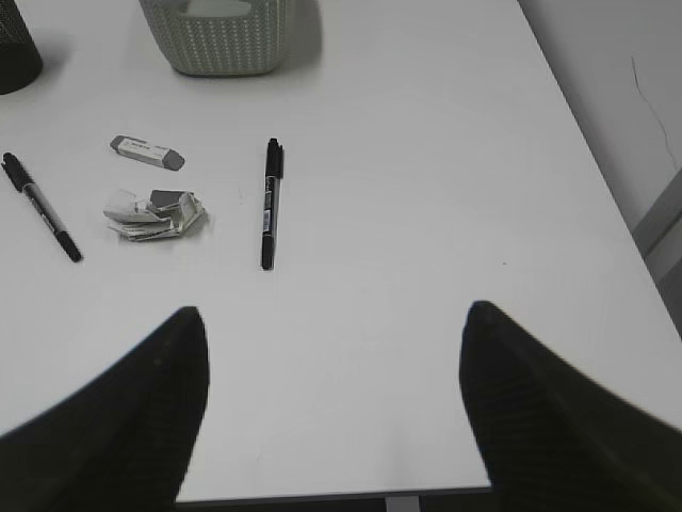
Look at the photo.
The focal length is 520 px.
What is the distance between the camera and the spot at [362, 284]? Tell me briefly.
Answer: The depth is 15.4 inches.
Can you tell how far the spot at [487, 389] is from the camera? Tell me briefly.
Answer: It's 4.1 inches away.
From where this photo was taken, how far away is the spot at [580, 379]? Tell me briefly.
Answer: Depth: 3.4 inches.
depth of the spot at [281, 288]
Tell me briefly.
Answer: It's about 15.2 inches away.
Which sits further from the lens, the spot at [645, 373] or the spot at [359, 74]? Tell me briefly.
Answer: The spot at [359, 74] is the farther one.
How far does the camera sit from the spot at [64, 149]? Tell me briefly.
Answer: 18.4 inches, roughly.
